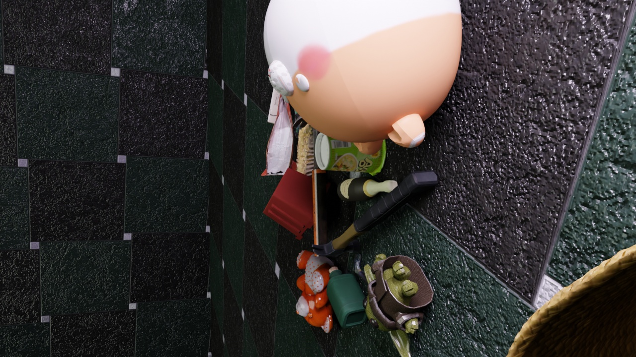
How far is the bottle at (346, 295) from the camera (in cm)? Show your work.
Endpoints: (334, 270), (357, 324)
Real span ≈ 12.5 cm
Span in the image = sqrt((357 - 334)^2 + (324 - 270)^2) = 59 px
Focal length ≈ 460 px
Distance from the camera = focal length * real span / span in the image = 460 * 12.5 / 59 = 97.5 cm
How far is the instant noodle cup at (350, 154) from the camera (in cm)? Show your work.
Endpoints: (314, 149), (385, 158)
Real span ≈ 13.2 cm
Span in the image = sqrt((385 - 314)^2 + (158 - 149)^2) = 72 px
Distance from the camera = focal length * real span / span in the image = 460 * 13.2 / 72 = 84.3 cm
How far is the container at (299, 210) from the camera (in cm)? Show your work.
Endpoints: (317, 169), (317, 244)
Real span ≈ 17.5 cm
Span in the image = 244 - 169 = 75 px
Distance from the camera = focal length * real span / span in the image = 460 * 17.5 / 75 = 107.3 cm
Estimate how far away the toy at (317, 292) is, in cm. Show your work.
Endpoints: (316, 254), (313, 326)
Real span ≈ 17.0 cm
Span in the image = sqrt((316 - 313)^2 + (326 - 254)^2) = 72 px
Distance from the camera = focal length * real span / span in the image = 460 * 17.0 / 72 = 108.6 cm
